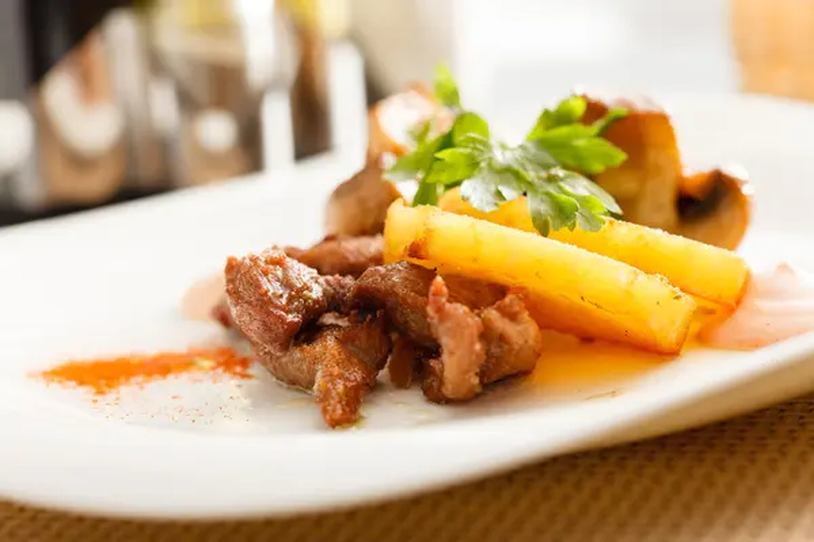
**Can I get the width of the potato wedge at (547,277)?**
Around 1.8 centimeters.

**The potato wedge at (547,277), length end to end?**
Around 7.3 centimeters.

